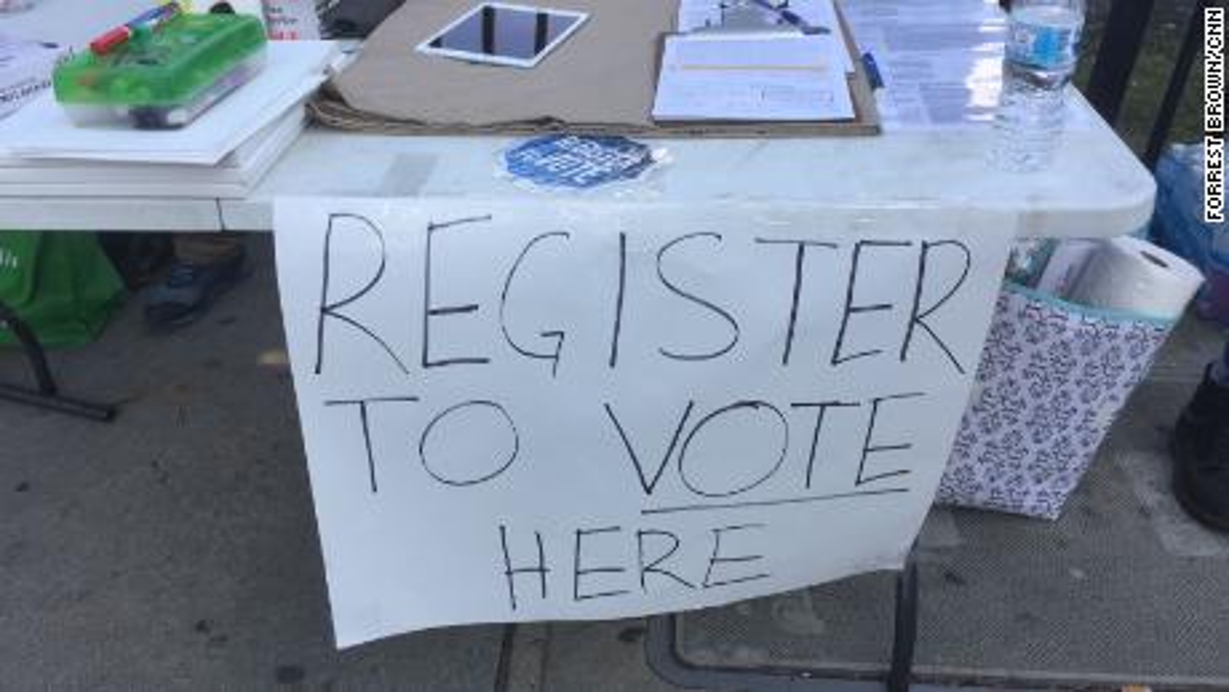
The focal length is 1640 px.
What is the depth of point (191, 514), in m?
2.430
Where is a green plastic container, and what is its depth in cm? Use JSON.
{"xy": [164, 73], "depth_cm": 156.6}
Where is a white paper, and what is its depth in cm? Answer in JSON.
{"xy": [618, 396], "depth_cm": 171.8}
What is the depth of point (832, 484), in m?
1.828
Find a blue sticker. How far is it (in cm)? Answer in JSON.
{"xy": [578, 161], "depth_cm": 165.1}
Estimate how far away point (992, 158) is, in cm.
165.3
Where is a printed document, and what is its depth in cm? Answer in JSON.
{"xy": [752, 78], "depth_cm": 178.1}
